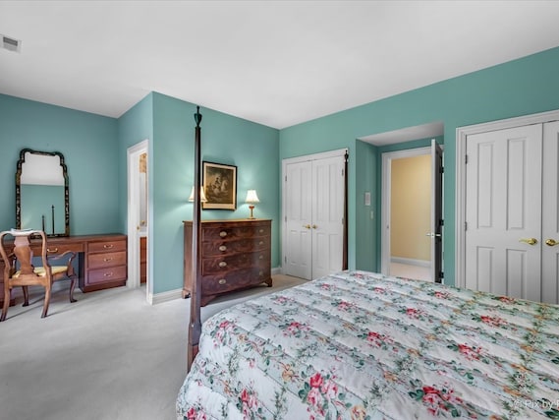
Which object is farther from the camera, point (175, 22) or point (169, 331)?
point (169, 331)

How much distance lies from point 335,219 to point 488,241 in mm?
2000

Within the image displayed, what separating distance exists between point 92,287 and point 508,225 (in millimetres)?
5347

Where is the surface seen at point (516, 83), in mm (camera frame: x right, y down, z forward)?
(2398, -1281, 2572)

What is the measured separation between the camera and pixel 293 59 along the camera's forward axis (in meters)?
2.66

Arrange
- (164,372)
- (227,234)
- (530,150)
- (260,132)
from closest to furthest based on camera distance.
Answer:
1. (164,372)
2. (530,150)
3. (227,234)
4. (260,132)

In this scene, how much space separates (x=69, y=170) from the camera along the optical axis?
14.0 feet

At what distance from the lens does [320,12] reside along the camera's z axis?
2.01 meters

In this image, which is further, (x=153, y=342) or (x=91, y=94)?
(x=91, y=94)

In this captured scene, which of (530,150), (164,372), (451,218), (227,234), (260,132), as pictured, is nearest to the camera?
(164,372)

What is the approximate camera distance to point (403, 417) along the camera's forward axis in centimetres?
76

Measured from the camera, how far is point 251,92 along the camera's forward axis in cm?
348

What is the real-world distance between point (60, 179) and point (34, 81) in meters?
1.45

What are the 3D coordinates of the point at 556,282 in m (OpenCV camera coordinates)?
(2.60, 0.68, 2.37)

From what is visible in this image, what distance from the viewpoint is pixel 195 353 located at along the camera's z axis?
1806mm

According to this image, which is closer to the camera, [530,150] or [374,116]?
[530,150]

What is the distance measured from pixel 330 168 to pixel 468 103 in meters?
1.96

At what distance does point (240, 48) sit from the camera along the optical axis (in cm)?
251

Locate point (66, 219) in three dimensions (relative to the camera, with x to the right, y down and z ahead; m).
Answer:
(-3.27, 0.15, 4.23)

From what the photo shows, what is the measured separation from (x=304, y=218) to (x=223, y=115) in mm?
2160

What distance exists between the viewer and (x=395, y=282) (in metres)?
2.00

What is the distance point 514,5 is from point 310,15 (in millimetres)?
1504

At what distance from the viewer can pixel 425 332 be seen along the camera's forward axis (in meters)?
1.22
